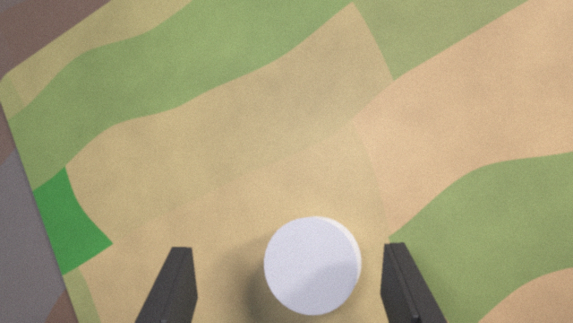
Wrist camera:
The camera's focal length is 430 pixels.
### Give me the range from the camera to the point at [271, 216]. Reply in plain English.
From the viewpoint of this photo, the point at [271, 216] is 0.199 metres away.

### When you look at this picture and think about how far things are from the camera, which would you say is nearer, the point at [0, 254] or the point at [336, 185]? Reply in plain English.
When the point at [0, 254] and the point at [336, 185] are compared by distance to the camera, the closer is the point at [336, 185].

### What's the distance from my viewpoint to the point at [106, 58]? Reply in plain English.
The point at [106, 58] has a depth from the camera of 0.232 metres.

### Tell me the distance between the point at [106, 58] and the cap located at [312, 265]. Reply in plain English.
The direct distance between the point at [106, 58] and the cap located at [312, 265] works out to 0.157 metres.

